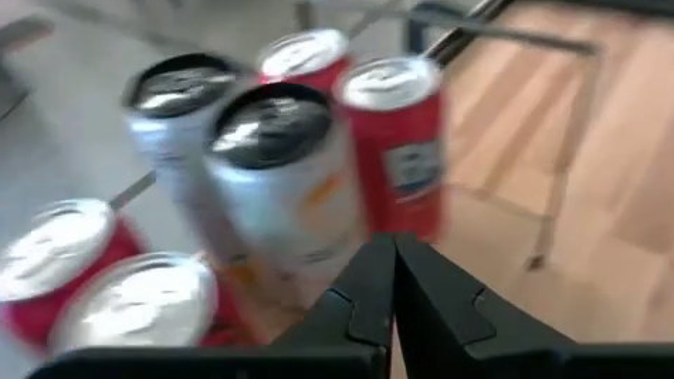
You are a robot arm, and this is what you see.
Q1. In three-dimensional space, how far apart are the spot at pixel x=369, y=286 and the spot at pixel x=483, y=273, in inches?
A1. About 9.6 inches

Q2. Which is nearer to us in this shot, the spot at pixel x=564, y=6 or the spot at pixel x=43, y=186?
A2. The spot at pixel x=564, y=6

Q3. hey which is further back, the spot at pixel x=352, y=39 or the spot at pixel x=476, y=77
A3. The spot at pixel x=352, y=39

